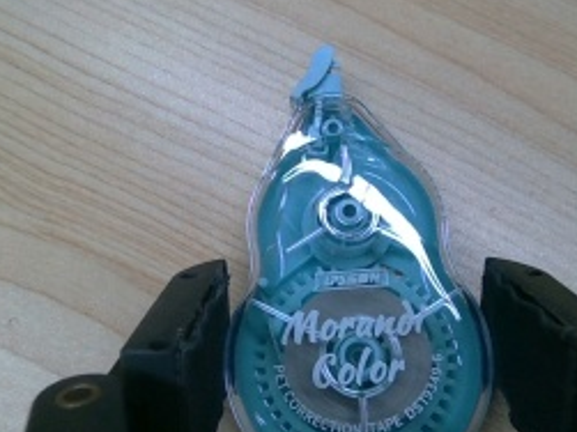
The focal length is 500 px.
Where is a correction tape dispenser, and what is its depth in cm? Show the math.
Pixel: (362, 357)
Edge pixels: (235, 320), (441, 241)
Apparent size = √((441 - 235)² + (320 - 241)²) = 221 px
Physical size ≈ 3.8 cm
Distance = focal length × physical size / apparent size = 500 × 3.8 / 221 = 8.6 cm
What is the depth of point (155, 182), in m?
0.12
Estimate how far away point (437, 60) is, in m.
0.12
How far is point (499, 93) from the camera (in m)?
0.12
